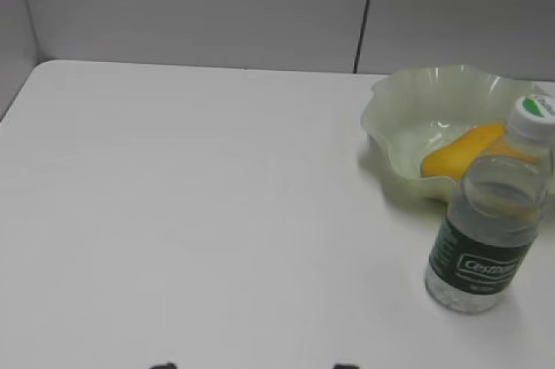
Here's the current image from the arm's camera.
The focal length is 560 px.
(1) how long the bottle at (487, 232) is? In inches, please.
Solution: Approx. 6.7 inches.
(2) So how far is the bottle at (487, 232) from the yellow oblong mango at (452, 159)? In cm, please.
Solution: Approx. 14.8 centimetres.
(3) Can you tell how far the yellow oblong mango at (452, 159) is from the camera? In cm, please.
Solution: Approx. 51.3 centimetres.
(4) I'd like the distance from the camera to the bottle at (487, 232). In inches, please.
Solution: Approx. 15.2 inches.
